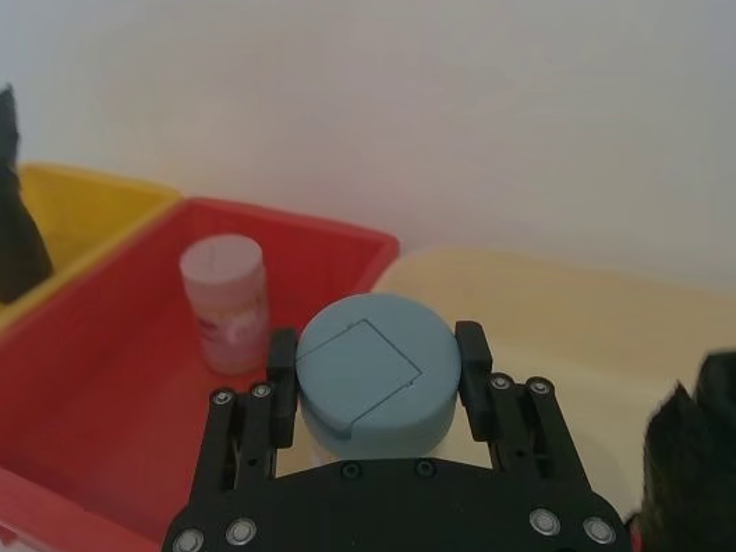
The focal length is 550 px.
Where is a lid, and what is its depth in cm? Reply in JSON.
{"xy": [372, 375], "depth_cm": 15.7}
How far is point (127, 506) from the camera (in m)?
0.294
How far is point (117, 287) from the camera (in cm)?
36.2
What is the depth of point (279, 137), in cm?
45.9
